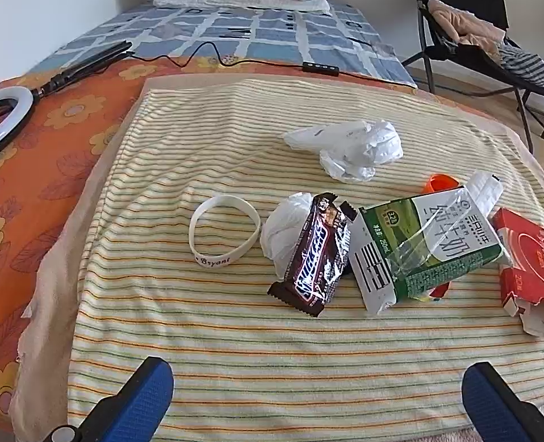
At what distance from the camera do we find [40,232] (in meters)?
0.301

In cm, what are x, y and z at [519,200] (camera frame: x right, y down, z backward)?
(32.9, -3.7, -38.7)

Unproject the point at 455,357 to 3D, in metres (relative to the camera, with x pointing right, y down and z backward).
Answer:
(0.141, 0.103, -0.229)

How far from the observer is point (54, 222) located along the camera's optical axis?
310mm

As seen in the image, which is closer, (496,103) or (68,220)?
(68,220)

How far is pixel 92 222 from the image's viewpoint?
0.289 m

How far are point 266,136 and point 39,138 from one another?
33.6 cm

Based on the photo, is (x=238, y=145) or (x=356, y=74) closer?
(x=238, y=145)

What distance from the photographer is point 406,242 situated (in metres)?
0.262

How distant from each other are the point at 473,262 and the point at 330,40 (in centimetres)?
82.5

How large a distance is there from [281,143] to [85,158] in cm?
24.2

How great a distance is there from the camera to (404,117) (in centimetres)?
48.8

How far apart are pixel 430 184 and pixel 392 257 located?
0.464ft

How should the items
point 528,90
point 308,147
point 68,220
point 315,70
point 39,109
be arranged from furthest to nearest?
1. point 528,90
2. point 315,70
3. point 39,109
4. point 308,147
5. point 68,220

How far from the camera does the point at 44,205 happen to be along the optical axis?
326 millimetres

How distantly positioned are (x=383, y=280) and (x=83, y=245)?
24.9cm

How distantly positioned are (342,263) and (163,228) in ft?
0.501

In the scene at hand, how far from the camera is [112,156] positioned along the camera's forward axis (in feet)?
1.220

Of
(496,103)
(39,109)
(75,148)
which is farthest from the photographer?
(496,103)

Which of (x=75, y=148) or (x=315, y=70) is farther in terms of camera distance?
(x=315, y=70)

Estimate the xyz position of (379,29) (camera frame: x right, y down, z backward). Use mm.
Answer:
(548, -1069, -1651)

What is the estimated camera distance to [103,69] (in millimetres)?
594

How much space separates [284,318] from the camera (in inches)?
9.62
